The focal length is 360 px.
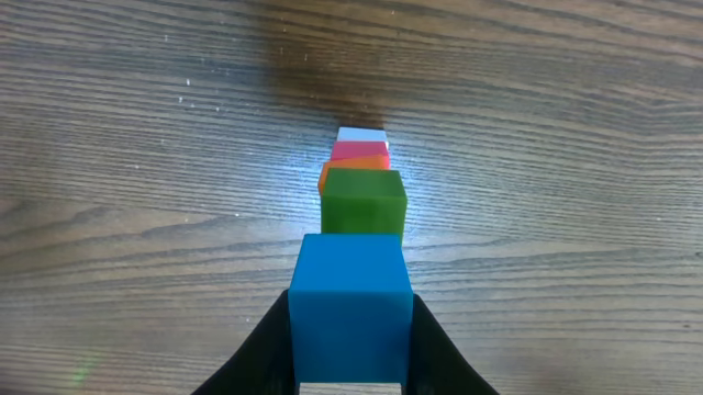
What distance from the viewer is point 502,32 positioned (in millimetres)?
181

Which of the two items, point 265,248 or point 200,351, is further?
point 200,351

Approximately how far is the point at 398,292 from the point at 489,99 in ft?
0.504

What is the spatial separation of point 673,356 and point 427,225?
0.706 ft

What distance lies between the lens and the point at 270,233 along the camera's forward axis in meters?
0.227

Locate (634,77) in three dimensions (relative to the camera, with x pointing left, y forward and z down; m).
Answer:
(-0.151, 0.189, -0.066)

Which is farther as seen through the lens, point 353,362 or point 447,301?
point 447,301

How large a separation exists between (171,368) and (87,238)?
0.117 metres

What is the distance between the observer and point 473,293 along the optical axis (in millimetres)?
243

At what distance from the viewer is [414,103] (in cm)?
19.5

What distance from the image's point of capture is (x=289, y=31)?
0.597 feet

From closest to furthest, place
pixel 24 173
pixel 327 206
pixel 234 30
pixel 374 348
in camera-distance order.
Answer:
pixel 374 348 → pixel 327 206 → pixel 234 30 → pixel 24 173

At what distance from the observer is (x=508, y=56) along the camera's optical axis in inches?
7.30

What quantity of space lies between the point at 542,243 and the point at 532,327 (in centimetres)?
6.8

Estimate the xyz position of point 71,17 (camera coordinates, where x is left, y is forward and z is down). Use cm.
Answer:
(14.1, 18.1, -9.3)

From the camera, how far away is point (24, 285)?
245mm

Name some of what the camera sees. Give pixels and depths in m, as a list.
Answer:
- blue cube (352, 302): 0.077 m
- green cube (365, 203): 0.103 m

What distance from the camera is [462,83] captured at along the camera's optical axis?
19.1cm
